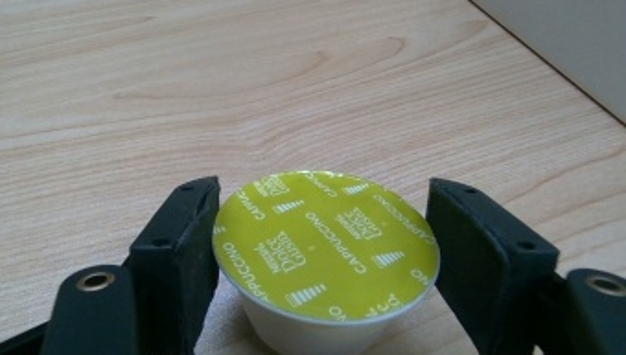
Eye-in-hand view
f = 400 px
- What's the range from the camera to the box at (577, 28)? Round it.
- 18 cm, roughly.
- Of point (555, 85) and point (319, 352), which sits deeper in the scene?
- The more distant is point (555, 85).
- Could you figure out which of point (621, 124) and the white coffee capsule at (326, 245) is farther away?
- Point (621, 124), it's more distant.
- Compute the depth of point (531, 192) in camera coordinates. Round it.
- I'd say 15 cm.
